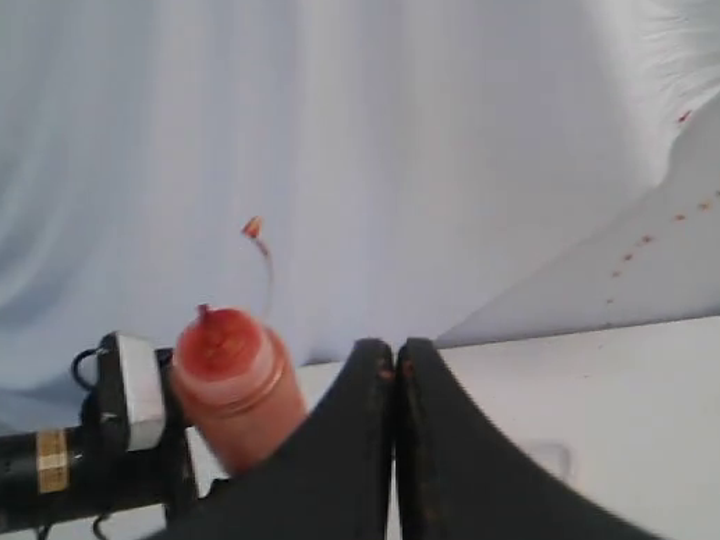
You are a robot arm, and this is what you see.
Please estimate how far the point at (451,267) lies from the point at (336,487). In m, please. roughly 0.726 m
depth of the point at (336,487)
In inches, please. The depth is 2.8 in.
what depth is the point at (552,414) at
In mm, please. Somewhere near 646 mm.
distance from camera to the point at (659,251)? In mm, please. Around 687 mm.
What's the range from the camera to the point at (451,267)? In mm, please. The point at (451,267) sits about 789 mm away.
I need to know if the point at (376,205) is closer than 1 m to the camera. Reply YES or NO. YES
